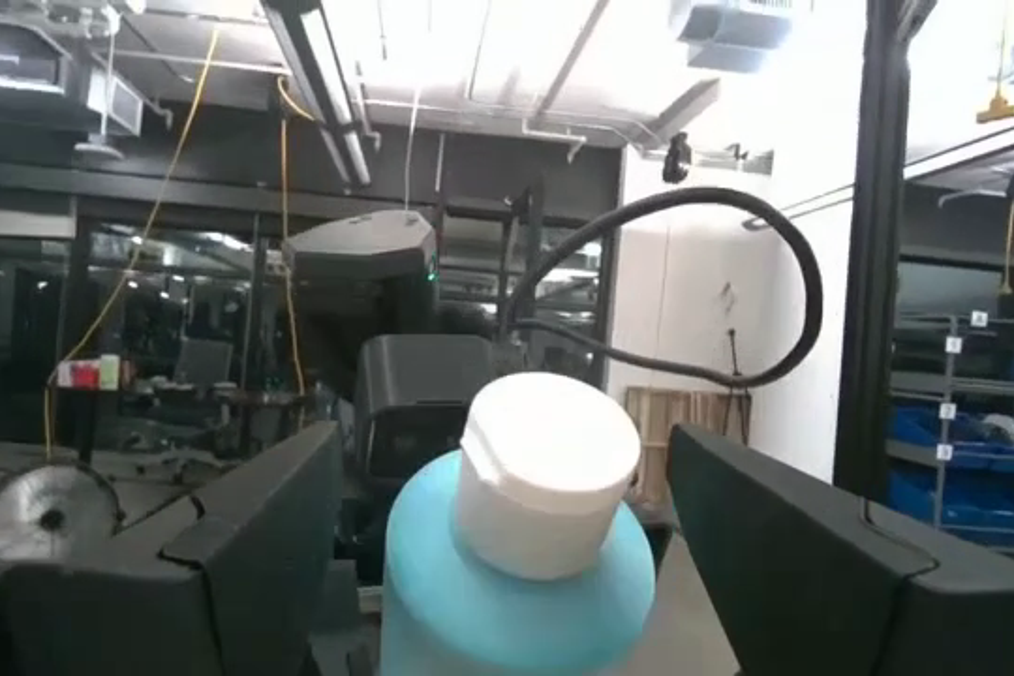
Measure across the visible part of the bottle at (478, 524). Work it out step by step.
Real span ≈ 4.6 cm
Opposite edges: (387, 524), (637, 524)
Apparent span = 637 - 387 = 250 px
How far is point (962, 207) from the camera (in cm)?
421.3
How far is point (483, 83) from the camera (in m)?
4.088
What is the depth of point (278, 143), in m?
4.807
